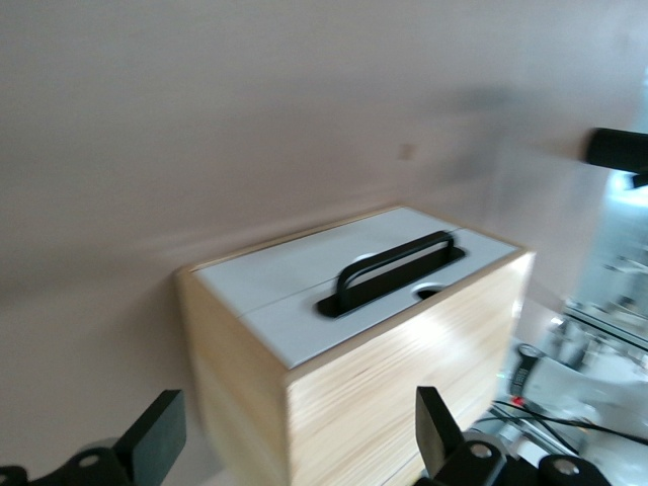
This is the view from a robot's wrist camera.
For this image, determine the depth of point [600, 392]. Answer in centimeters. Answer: 81.0 centimeters
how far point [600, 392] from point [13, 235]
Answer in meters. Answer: 1.009 meters
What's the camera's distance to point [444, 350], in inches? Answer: 15.6 inches
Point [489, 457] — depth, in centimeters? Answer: 10.0 centimeters
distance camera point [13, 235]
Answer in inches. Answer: 12.1 inches
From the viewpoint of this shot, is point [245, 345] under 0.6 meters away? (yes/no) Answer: yes
